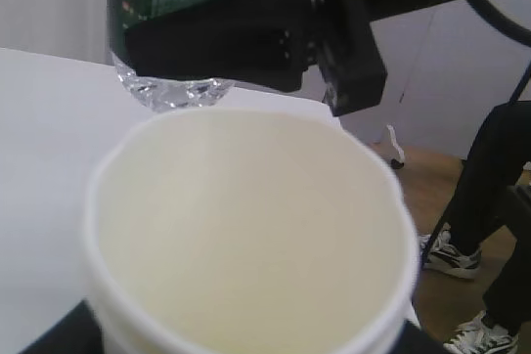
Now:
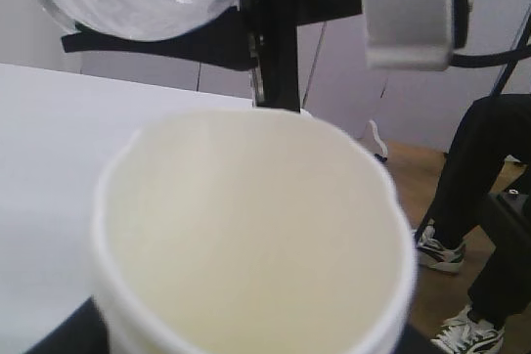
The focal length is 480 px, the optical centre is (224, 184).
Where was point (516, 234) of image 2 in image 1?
out of view
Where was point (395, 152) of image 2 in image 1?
[413, 158]
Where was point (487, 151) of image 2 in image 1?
[506, 156]
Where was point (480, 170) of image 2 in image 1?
[499, 176]
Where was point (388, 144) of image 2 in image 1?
[405, 149]
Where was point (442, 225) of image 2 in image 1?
[459, 231]
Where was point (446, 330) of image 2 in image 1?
[460, 334]
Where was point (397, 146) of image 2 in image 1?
[415, 152]
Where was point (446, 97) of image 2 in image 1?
[466, 103]
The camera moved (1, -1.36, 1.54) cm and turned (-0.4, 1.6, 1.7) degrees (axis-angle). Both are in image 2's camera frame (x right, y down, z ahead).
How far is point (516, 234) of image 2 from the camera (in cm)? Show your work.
Match in image 1: out of view, so can't triangulate
Depth: about 31.0 cm
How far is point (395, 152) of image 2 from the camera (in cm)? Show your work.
Match in image 1: (413, 158)
Lens distortion: small
Corrected for the turn = (413, 158) rotated by (0.4, -1.6, -1.7) degrees = (397, 150)
Parallax in x = 397 - 395 = 2 px, too small to triangulate
Depth: about 211.5 cm
